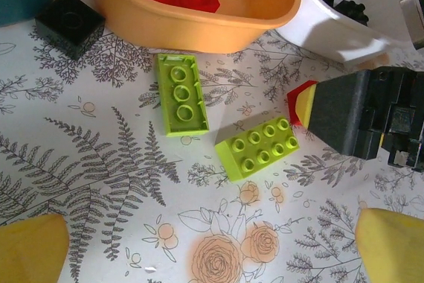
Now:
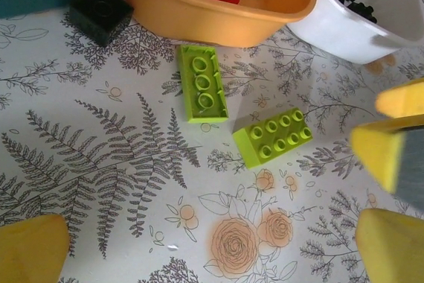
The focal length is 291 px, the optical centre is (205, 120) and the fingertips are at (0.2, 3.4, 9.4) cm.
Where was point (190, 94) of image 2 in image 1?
[168, 106]
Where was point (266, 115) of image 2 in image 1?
[251, 123]
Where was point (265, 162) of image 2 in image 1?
[248, 176]
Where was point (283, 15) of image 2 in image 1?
[264, 21]
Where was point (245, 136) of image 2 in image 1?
[227, 149]
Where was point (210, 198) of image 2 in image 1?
[190, 215]
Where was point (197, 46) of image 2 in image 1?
[176, 54]
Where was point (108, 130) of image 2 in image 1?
[80, 148]
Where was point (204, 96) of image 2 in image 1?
[184, 108]
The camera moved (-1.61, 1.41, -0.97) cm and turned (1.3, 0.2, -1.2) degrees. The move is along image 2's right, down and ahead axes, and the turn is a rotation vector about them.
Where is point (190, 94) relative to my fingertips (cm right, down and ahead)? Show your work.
Match in image 1: (168, 106)
Lens distortion: small
Without the rotation = (168, 106) rotated by (-1.3, -0.2, 1.2) degrees = (167, 112)
Disparity in x = 167 − 190 = -23 px
Pixels from centre = 167 − 205 = -38 px
Depth = (focal length × move right − pixels from centre × move ahead) / disparity = (291 × (-1.61) − (-38) × (-0.97)) / (-23) = (-468.51 − 36.86) / (-23) = -505.37 / (-23) = 22.0 cm
Right of the camera = (x − centre x) × depth / focal length = (190 − 205) × 22.0 / 291 = -1.1 cm
Down from the camera = (y − centre y) × depth / focal length = (94 − 120) × 22.0 / 291 = -2.0 cm
From the fingertips = (right, down, depth) − fingertips = (-1.1, -2.0, 22.0) − (0.2, 3.4, 9.4) = (-1.3, -5.4, 12.6) cm
Would the fingertips close on that exact spot? no
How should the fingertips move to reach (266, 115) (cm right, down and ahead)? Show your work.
Match in image 1: (251, 123)
Lens distortion: small
Without the rotation = (251, 123) rotated by (-1.3, -0.2, 1.2) degrees = (250, 131)
Disparity in x = 250 − 266 = -16 px
Pixels from centre = 250 − 205 = 45 px
Depth = (focal length × move right − pixels from centre × move ahead) / disparity = (291 × (-1.61) − 45 × (-0.97)) / (-16) = (-468.51 − (-43.65)) / (-16) = -424.86 / (-16) = 26.6 cm
Right of the camera = (x − centre x) × depth / focal length = (266 − 205) × 26.6 / 291 = 5.6 cm
Down from the camera = (y − centre y) × depth / focal length = (115 − 120) × 26.6 / 291 = -0.5 cm
From the fingertips = (right, down, depth) − fingertips = (5.6, -0.5, 26.6) − (0.2, 3.4, 9.4) = (5.4, -3.9, 17.2) cm
Would the fingertips close on that exact spot? no
